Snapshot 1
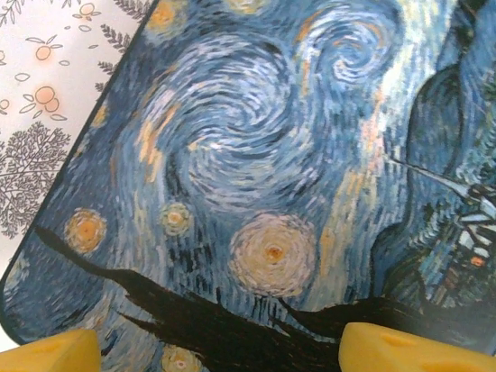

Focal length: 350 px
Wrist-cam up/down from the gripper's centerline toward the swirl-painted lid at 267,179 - Up
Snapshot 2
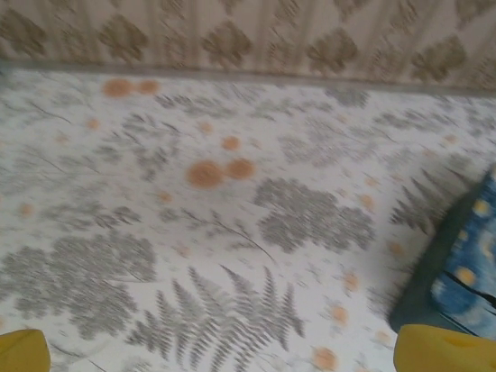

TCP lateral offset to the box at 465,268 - Right: 0.187 m
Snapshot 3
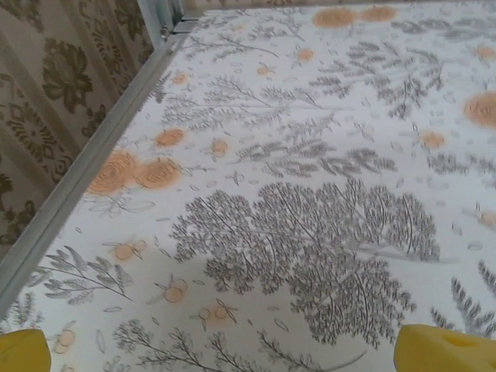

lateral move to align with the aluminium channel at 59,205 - Left: 0.129 m
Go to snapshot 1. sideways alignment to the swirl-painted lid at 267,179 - Right: 0.013 m
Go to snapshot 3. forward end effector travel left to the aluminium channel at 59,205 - 0.188 m
